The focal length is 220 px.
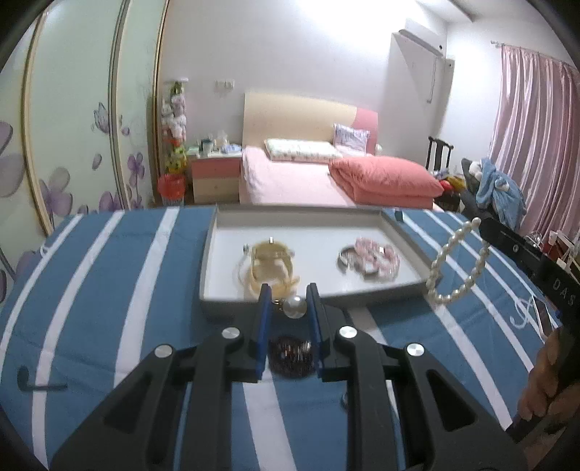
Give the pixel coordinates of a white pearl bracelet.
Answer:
(457,265)

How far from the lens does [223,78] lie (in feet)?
5.40

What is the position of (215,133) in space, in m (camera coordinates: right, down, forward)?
(-0.729, -1.010, 1.936)

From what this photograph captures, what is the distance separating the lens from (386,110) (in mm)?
2167

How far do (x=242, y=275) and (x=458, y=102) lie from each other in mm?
3342

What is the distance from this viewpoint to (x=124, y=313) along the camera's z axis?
0.647ft

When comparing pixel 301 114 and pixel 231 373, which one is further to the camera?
pixel 301 114

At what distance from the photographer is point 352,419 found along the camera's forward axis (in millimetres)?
41

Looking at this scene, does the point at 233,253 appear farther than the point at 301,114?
No

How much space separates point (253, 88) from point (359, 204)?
5.007 feet

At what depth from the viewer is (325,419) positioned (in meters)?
0.14

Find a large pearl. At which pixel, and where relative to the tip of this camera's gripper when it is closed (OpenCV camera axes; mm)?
(294,307), offset (3, 3, -15)

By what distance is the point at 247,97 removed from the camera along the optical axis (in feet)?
5.83

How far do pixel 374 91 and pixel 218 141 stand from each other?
180.6 centimetres

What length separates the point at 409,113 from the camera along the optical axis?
223.5 cm

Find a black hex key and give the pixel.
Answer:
(37, 387)

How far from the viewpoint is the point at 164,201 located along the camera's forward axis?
1.73 meters

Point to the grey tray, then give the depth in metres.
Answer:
(218, 232), 0.354 metres

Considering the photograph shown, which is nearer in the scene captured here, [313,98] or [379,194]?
[379,194]

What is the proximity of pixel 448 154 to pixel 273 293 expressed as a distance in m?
2.97

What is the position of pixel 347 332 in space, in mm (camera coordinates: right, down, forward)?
(21, 35, 74)
